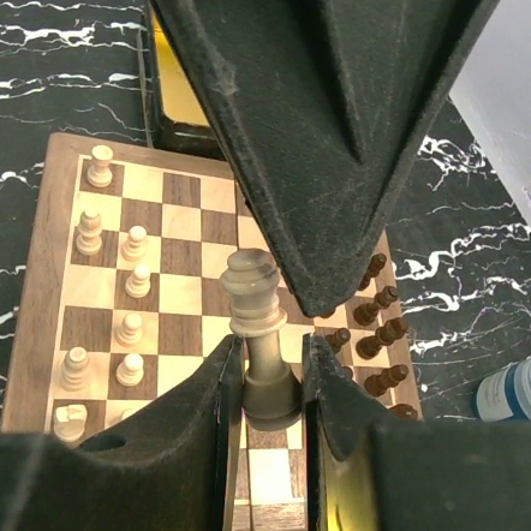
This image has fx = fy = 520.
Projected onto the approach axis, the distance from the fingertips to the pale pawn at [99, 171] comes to 22.4 cm.
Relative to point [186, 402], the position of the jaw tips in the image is higher.
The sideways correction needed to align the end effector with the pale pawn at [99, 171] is 13.4 cm to the left.
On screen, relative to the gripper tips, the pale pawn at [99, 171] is higher.
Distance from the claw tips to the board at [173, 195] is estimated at 28.5 cm.
